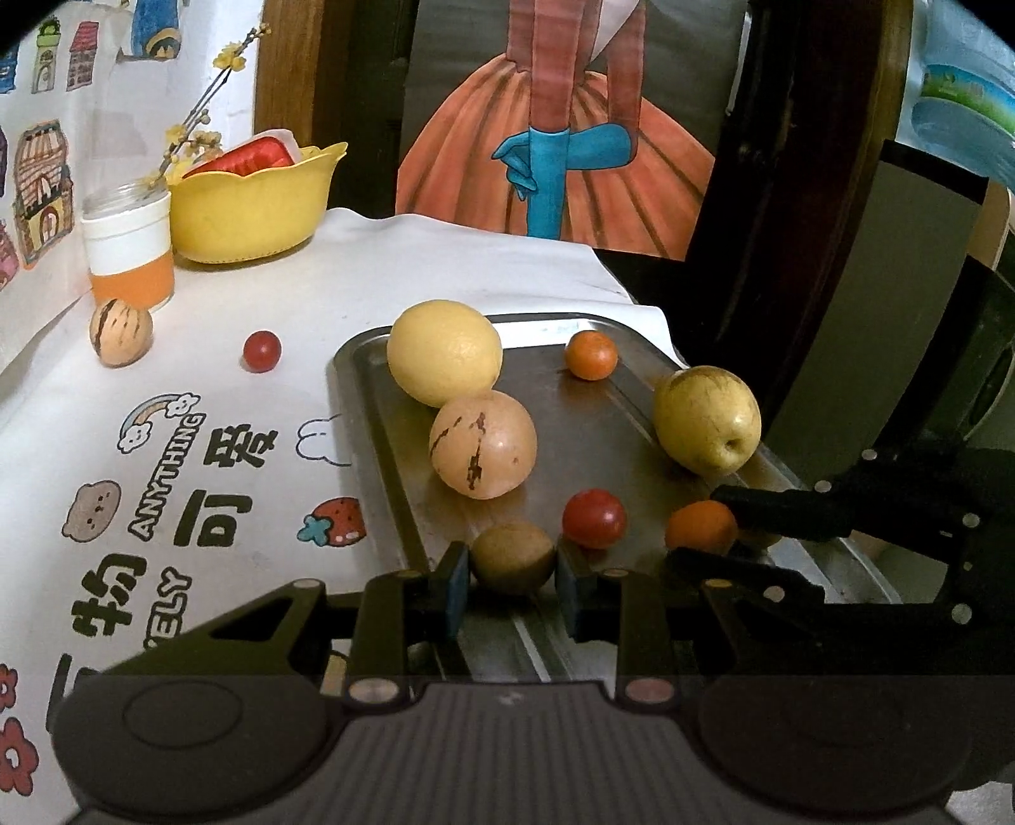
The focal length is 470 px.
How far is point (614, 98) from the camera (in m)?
0.654
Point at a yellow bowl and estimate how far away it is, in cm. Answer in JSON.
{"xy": [223, 216], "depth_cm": 31.3}
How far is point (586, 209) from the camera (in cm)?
79.5
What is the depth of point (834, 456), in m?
0.670
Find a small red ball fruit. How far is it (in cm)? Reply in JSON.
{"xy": [262, 350], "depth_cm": 24.3}
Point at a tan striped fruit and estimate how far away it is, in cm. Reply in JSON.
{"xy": [118, 330], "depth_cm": 21.3}
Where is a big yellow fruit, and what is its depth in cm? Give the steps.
Position in the image: (445, 350)
Edge pixels: (390, 368), (497, 332)
Size in pixels = √((497 - 390)² + (368 - 332)²) = 113 px
True size ≈ 5.6 cm
Depth = focal length × true size / size in pixels = 470 × 5.6 / 113 = 23.3 cm
